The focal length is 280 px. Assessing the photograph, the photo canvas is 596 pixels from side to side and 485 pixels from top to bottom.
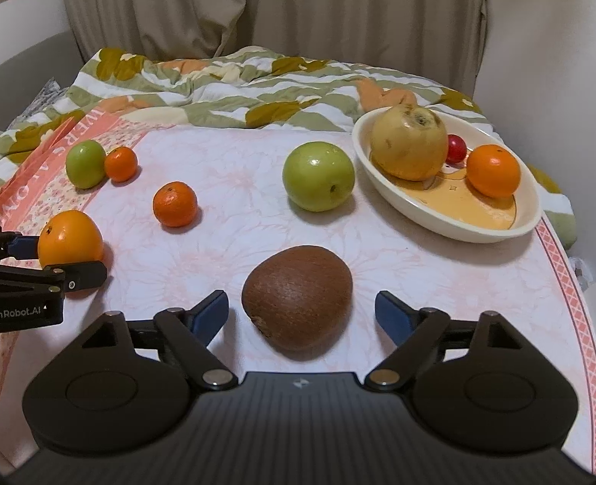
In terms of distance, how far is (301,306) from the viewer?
0.12 m

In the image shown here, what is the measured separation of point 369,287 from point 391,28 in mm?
1350

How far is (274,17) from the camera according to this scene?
1.00m

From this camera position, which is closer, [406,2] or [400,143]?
[400,143]

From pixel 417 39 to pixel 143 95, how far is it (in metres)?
1.22

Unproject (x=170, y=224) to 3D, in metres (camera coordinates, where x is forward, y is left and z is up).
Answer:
(0.200, 0.097, 0.013)

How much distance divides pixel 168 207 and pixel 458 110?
3.136ft

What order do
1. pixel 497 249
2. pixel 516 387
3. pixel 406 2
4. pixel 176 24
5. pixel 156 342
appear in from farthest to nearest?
pixel 176 24
pixel 406 2
pixel 497 249
pixel 156 342
pixel 516 387

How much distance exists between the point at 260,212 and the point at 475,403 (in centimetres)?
19.9

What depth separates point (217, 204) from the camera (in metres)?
0.23

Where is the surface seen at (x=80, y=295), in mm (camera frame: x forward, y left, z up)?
(166, 164, -43)

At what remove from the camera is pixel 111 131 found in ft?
1.11

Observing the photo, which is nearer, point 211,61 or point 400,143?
point 400,143

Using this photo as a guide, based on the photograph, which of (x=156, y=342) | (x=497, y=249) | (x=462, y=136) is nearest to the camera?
(x=156, y=342)

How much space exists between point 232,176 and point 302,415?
0.23m

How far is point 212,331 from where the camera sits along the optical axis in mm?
114

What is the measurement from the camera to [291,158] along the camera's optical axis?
0.20 m

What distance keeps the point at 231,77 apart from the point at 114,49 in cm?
56.9

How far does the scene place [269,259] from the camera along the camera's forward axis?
0.14 m

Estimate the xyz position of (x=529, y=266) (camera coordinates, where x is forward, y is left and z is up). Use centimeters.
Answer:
(18.6, -20.0, -2.4)

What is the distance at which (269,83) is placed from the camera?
32.99 inches

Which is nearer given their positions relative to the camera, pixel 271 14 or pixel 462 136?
pixel 462 136

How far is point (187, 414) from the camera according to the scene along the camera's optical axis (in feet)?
0.15
